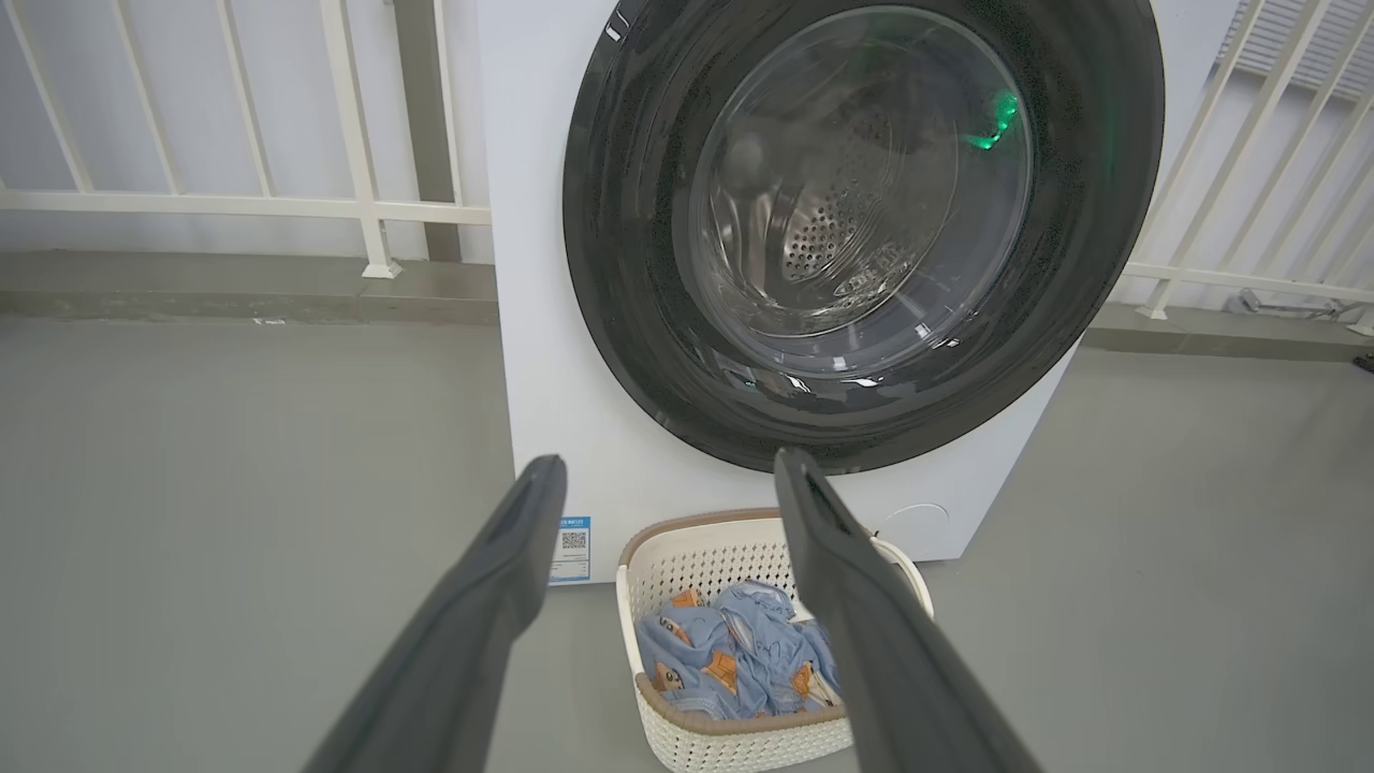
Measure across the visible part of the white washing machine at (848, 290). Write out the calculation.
Physical size ≈ 51.1 cm
Edges: (499, 290), (1108, 290)
Apparent size = 1108 - 499 = 609 px
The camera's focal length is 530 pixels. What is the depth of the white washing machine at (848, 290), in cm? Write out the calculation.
Depth = focal length * physical size / apparent size = 530 * 51.1 / 609 = 44.5 cm
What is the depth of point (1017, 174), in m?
0.427
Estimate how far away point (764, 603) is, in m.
0.595
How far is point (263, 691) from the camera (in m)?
0.482
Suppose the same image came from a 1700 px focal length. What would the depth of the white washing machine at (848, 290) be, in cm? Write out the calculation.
Depth = focal length * physical size / apparent size = 1700 * 51.1 / 609 = 142.6 cm
